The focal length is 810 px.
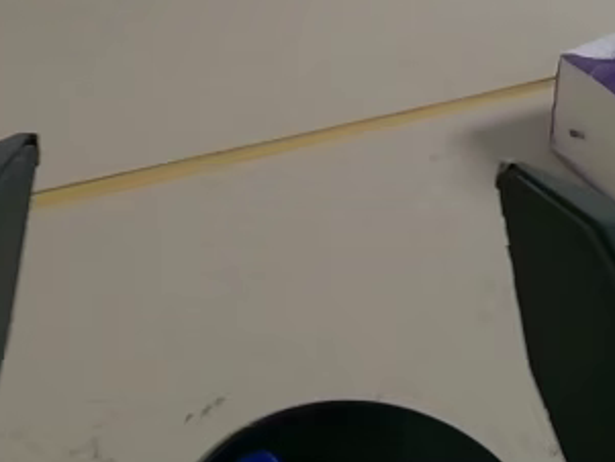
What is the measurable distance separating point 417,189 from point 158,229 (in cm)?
14.4

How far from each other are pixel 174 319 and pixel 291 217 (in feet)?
0.29

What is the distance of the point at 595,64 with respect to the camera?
41.0 centimetres

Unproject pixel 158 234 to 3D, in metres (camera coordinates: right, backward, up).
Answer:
(-0.082, -0.439, -0.001)

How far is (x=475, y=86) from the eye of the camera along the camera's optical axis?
1.707ft

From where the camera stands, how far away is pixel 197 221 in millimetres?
444

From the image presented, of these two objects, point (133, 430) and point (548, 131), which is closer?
point (133, 430)

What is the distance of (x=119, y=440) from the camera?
0.34 m

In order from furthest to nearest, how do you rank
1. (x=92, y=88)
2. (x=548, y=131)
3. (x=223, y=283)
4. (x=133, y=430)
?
(x=92, y=88) > (x=548, y=131) > (x=223, y=283) > (x=133, y=430)

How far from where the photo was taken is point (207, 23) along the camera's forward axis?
62.3 cm

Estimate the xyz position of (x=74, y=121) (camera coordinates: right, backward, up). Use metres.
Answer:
(-0.159, -0.532, 0.074)

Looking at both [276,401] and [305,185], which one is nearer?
[276,401]

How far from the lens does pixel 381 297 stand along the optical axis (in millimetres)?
394

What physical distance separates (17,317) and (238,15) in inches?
12.86

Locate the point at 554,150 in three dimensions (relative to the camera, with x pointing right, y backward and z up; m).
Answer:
(0.135, -0.465, 0.046)

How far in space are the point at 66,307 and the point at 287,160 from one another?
15.6 centimetres

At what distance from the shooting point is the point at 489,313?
1.251ft

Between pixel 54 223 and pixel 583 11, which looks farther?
pixel 583 11

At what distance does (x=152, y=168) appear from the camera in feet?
1.59

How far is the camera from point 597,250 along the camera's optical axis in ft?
0.34

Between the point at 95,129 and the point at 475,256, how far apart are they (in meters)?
0.26

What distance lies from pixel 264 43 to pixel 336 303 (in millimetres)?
264

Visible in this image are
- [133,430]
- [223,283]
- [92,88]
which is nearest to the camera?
[133,430]
